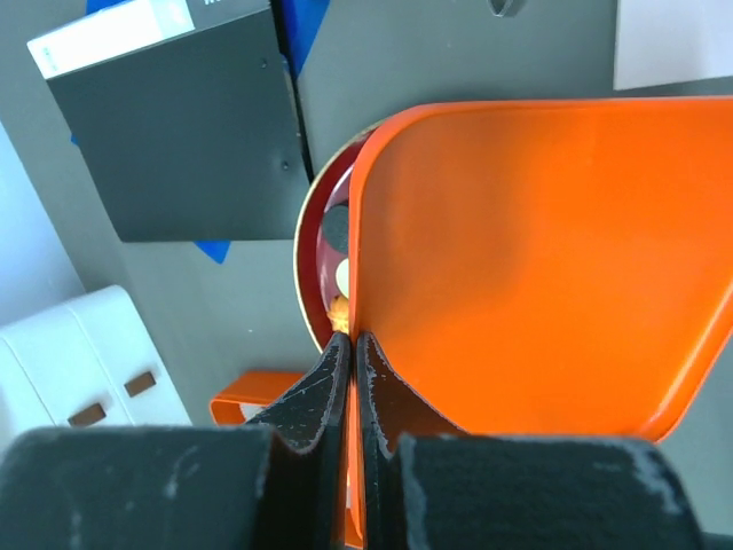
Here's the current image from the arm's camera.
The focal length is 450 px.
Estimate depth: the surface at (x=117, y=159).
About 51.1 centimetres
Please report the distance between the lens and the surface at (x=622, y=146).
About 14.8 centimetres
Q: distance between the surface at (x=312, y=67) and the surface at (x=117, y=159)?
About 27.9 centimetres
